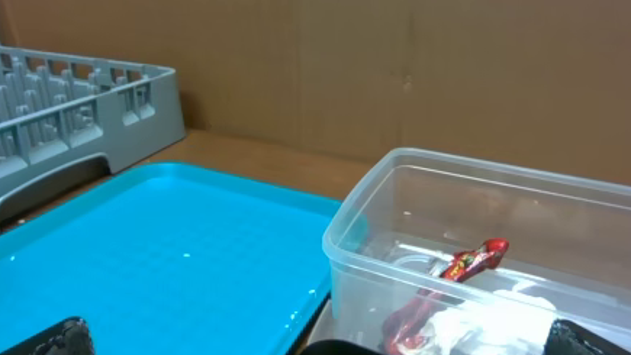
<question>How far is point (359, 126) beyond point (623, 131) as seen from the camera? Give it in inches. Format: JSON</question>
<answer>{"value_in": 5.1}</answer>
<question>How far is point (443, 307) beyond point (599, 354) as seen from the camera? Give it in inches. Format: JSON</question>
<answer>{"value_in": 7.1}</answer>
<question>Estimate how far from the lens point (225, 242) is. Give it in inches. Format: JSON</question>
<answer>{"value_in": 18.0}</answer>
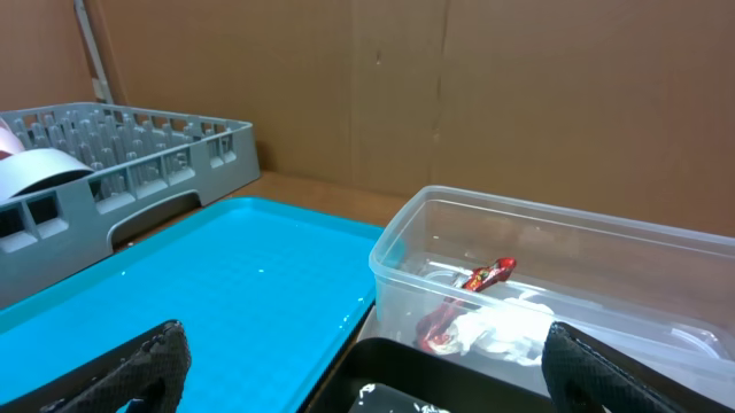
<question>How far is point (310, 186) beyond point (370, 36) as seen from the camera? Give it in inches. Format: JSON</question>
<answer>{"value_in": 4.6}</answer>
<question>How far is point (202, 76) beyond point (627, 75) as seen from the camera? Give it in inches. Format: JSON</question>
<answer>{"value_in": 11.0}</answer>
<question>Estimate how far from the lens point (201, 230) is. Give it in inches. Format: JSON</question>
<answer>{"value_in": 20.4}</answer>
